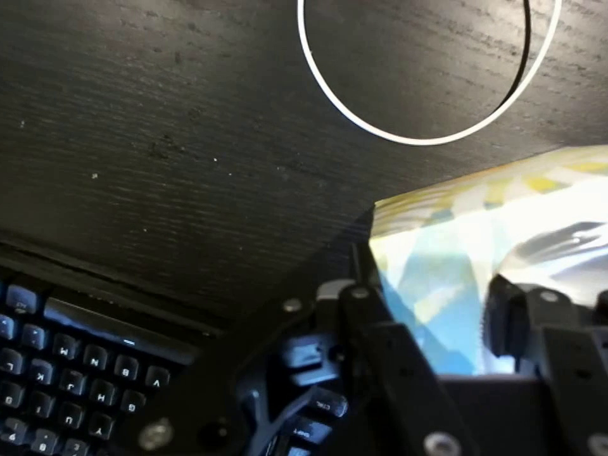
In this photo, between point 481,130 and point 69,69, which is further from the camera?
point 69,69

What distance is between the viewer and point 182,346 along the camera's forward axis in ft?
0.880

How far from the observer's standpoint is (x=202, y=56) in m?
0.271

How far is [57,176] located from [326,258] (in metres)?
0.173

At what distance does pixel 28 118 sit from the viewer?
0.957 ft

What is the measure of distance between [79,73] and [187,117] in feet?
0.227

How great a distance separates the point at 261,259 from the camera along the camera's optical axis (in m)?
0.288

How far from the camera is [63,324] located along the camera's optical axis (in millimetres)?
278

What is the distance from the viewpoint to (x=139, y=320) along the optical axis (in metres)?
0.275

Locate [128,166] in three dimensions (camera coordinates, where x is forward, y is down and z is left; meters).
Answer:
(0.289, -0.037, 0.106)

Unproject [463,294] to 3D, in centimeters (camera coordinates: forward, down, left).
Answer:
(14.2, 2.1, -4.9)

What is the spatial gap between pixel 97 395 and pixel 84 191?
12.2 centimetres

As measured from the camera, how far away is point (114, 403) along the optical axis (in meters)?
0.279

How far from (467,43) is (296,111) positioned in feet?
0.333

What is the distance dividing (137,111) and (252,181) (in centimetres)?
7.9

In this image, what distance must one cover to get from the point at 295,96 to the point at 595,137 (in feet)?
0.557

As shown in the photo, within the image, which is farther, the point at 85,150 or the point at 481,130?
the point at 85,150

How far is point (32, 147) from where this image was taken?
11.60 inches

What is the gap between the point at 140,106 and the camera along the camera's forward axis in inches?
11.07

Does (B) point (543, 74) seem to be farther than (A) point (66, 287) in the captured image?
No

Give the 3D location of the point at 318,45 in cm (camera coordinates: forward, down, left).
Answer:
(26.1, -10.2, -0.9)
